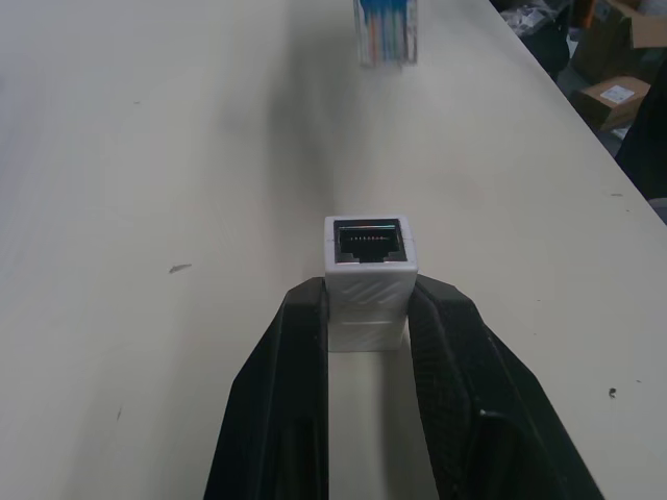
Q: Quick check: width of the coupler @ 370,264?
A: 19 millimeters
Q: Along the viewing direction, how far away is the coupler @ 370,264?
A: 88 millimeters
